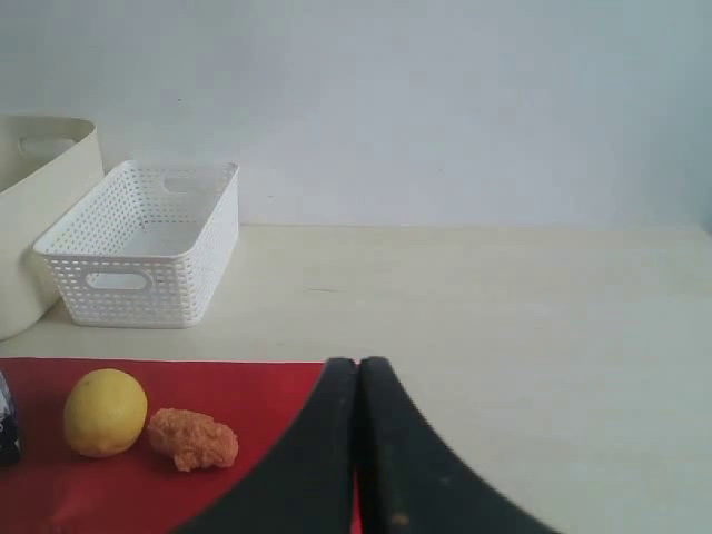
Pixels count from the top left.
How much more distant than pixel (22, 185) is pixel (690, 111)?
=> 0.121 m
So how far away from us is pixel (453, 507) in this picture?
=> 0.066 m
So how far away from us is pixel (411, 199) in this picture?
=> 0.683 m
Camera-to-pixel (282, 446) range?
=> 0.081 m
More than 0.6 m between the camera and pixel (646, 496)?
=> nope
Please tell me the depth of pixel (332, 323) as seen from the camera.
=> 0.541 m
